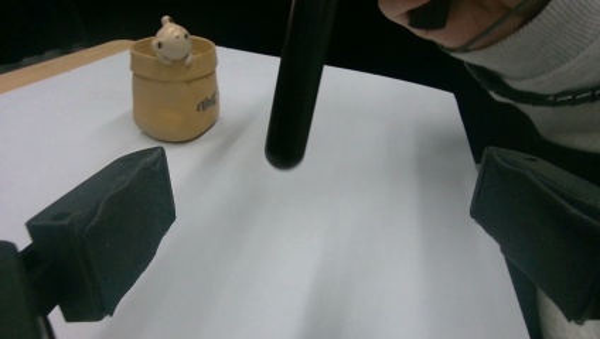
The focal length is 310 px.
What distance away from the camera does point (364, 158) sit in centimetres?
30.6

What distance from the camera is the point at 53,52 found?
5.600 ft

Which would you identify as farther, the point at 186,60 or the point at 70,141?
the point at 70,141

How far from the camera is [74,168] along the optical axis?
24.9 cm

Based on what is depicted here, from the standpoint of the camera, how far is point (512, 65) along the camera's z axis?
0.228 metres

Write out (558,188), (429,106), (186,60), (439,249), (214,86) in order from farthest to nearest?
(429,106)
(214,86)
(186,60)
(439,249)
(558,188)

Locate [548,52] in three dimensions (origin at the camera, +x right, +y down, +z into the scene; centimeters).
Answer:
(17.2, -8.1, 21.2)

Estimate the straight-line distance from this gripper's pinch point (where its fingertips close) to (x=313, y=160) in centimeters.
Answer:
18.3

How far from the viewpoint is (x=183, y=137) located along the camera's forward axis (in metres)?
0.286

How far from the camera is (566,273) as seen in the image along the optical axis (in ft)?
0.213

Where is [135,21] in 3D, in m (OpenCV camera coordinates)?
(-0.552, -0.495, 1.019)

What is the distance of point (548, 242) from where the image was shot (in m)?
0.068

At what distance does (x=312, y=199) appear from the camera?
25.0 centimetres

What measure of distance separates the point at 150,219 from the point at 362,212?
194 mm

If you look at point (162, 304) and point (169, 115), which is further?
point (169, 115)

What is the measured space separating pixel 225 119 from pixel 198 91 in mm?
66

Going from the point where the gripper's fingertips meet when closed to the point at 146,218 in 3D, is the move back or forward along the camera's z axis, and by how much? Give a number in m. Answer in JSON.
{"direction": "back", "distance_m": 0.043}

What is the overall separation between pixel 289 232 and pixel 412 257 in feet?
0.286

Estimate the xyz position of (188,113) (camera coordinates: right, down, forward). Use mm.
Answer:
(-101, -51, 277)

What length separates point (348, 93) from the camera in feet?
1.428

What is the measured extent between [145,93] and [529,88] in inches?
12.63

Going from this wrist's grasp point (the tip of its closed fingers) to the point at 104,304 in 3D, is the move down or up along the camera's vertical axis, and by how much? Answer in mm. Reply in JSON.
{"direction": "down", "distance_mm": 22}

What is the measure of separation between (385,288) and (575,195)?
0.144 metres

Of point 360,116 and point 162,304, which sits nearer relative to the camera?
point 162,304

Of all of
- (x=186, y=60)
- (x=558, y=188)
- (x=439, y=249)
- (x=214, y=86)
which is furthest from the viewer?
(x=214, y=86)

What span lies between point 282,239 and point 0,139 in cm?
27.1

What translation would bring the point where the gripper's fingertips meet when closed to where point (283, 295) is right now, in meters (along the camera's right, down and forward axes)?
(-0.020, 0.072, 0.069)
